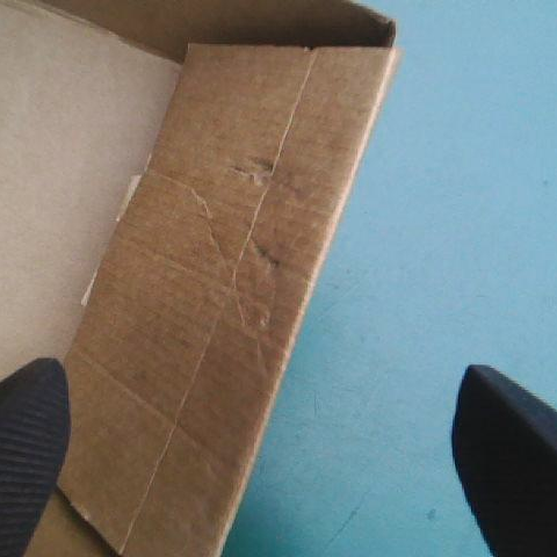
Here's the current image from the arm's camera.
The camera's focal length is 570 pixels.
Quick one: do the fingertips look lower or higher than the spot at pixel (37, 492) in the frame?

higher

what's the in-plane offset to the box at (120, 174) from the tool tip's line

left by 66 mm / up by 12 mm

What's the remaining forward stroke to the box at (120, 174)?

about 162 mm

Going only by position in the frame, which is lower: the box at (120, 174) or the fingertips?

the fingertips

